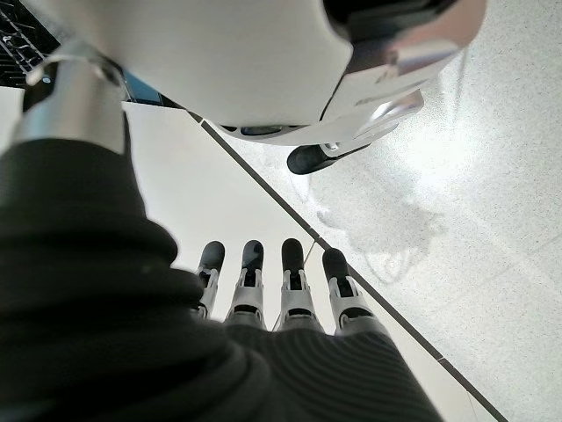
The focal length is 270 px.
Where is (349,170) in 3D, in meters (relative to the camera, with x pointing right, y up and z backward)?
(0.202, 0.058, -0.627)

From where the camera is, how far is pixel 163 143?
1.606ft

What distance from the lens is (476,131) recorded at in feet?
1.782

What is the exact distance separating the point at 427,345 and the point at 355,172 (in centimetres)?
42.0

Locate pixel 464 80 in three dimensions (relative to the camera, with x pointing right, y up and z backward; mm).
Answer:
(387, 220, -536)

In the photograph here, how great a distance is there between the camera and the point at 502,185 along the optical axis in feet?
1.785

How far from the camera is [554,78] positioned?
0.488 m

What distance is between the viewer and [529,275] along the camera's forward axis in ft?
1.810

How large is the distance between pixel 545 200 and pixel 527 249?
10.0cm

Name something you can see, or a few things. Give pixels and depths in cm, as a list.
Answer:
- floor [492,203]: 55.6 cm

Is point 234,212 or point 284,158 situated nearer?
point 234,212

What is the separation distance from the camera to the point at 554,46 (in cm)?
48.0

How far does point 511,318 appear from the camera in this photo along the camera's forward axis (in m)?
0.570

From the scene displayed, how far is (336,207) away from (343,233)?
2.52 inches

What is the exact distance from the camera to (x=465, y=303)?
595mm

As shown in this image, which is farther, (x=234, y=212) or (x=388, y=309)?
(x=388, y=309)

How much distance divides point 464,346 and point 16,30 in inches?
44.11
